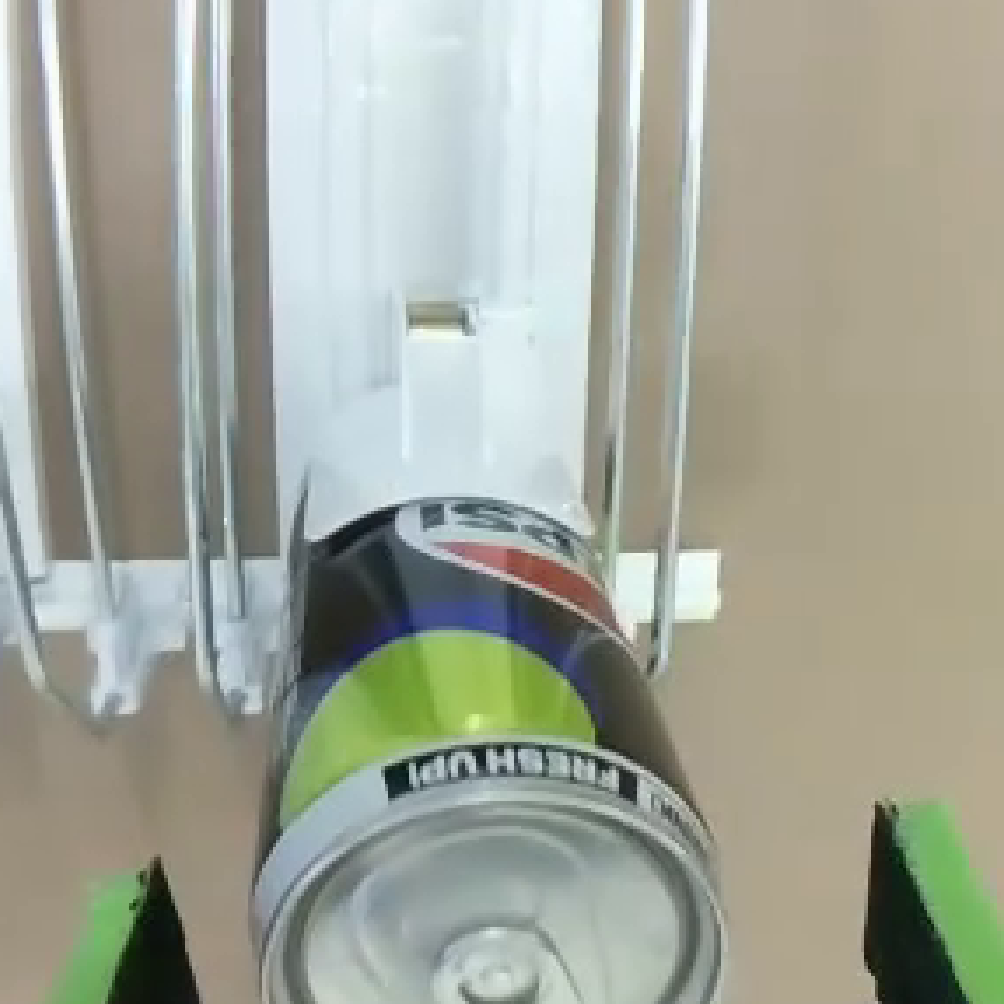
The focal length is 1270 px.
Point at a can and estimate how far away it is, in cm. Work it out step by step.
Location: (491, 939)
Edge pixels: (264, 845), (686, 787)
Apparent size = √((686 - 264)² + (845 - 787)²) = 426 px
Actual size ≈ 4.9 cm
Depth = focal length · actual size / apparent size = 1270 · 4.9 / 426 = 14.6 cm
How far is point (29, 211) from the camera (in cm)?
24.5
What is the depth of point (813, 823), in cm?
31.6
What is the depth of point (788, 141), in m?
0.26
